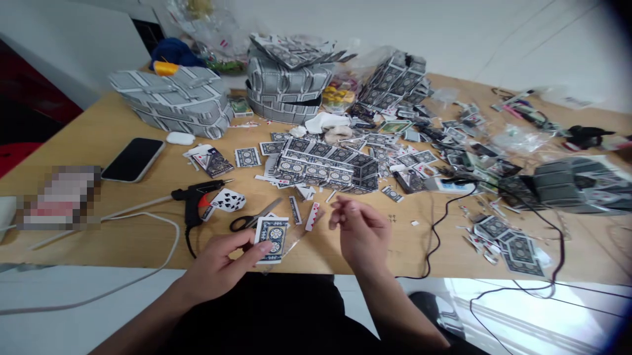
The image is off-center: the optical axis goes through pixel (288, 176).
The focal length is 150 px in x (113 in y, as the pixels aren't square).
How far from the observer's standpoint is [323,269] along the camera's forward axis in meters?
0.312

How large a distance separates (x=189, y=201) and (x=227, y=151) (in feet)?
0.620

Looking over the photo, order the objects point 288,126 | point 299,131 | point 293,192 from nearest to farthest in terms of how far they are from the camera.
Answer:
point 293,192 → point 299,131 → point 288,126

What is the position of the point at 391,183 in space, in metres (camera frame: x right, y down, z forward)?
(0.301, 0.027, 0.451)

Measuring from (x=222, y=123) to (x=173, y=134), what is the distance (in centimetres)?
13.2

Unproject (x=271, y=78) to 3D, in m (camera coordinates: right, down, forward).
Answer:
(-0.038, -0.286, 0.338)

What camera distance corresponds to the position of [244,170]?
0.393 meters

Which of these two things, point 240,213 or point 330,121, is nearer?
point 240,213

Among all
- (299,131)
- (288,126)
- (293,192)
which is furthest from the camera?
(288,126)

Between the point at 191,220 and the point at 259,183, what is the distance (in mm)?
171

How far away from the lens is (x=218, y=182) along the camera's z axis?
0.343m

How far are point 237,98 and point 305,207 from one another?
494 millimetres

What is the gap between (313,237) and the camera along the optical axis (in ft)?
1.110

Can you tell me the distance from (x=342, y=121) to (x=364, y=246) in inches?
17.86

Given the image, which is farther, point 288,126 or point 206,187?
point 288,126

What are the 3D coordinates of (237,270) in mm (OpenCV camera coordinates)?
(-62, 152, 188)

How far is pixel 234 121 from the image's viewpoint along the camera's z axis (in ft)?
1.534

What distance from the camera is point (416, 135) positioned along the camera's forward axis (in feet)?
1.854

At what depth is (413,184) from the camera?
442mm

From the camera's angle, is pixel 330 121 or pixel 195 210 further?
pixel 330 121

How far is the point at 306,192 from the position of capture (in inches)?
15.28

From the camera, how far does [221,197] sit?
35.0cm

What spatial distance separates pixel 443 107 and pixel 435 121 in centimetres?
13.3
